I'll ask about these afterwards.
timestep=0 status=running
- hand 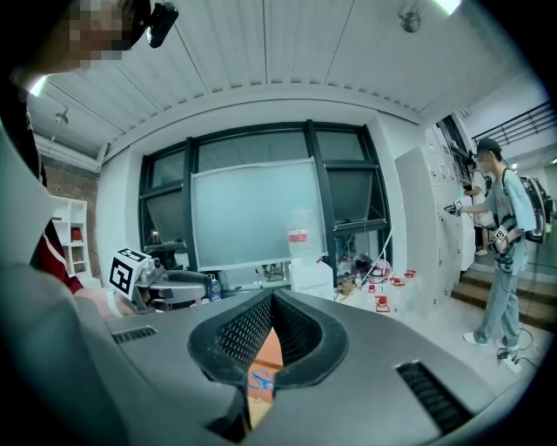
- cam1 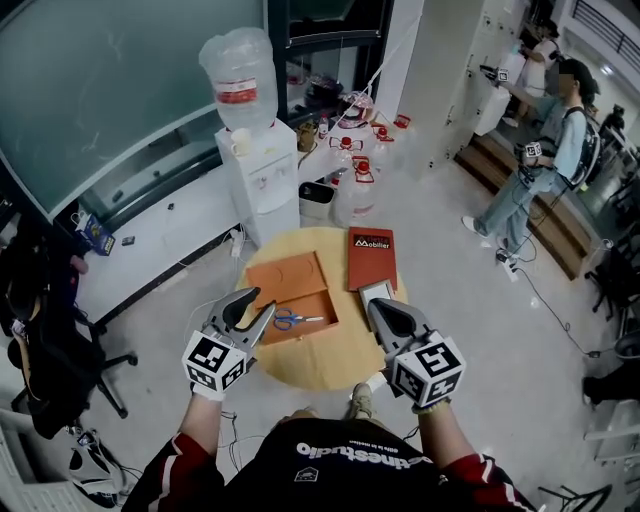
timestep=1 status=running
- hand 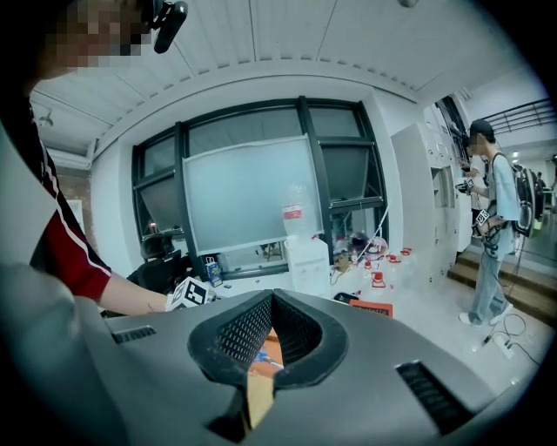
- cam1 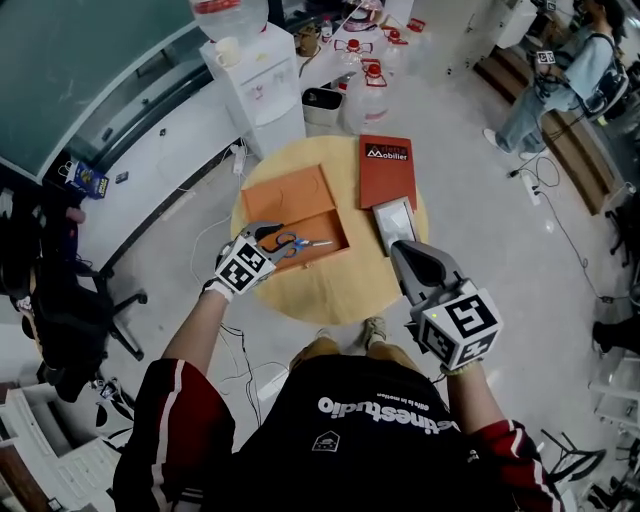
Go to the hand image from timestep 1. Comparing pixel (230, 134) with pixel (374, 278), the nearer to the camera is pixel (374, 278).
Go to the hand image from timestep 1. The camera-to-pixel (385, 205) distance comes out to one hundred forty-seven centimetres.
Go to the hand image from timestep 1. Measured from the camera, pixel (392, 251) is one hundred forty-four centimetres away.
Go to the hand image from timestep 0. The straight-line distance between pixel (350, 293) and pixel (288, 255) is eighty-two centimetres.
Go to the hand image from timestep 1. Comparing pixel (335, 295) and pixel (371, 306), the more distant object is pixel (335, 295).
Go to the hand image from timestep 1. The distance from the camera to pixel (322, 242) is one hundred centimetres.
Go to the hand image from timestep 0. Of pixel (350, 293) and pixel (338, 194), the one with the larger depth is pixel (338, 194).
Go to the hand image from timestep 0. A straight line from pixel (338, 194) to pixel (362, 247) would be one hundred two centimetres long.
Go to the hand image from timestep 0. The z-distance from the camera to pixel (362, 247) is one hundred ninety-two centimetres.
